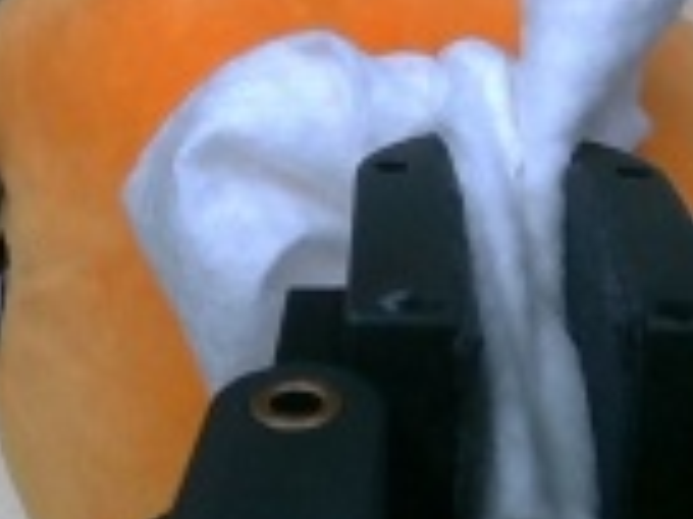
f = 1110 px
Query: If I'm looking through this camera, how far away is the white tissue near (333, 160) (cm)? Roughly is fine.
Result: approx. 10 cm
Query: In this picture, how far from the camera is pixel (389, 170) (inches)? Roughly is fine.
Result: approx. 4 in
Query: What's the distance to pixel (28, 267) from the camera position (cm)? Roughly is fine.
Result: approx. 13 cm
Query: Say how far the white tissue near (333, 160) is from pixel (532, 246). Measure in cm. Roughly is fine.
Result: approx. 2 cm
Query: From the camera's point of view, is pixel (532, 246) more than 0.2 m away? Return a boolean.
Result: false
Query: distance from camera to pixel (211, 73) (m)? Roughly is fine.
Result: approx. 0.10 m
